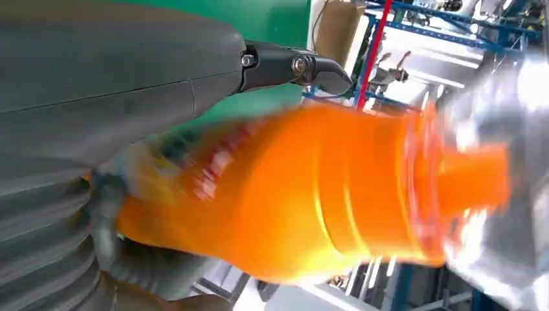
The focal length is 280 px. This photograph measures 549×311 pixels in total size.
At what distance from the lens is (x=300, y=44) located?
0.85 meters

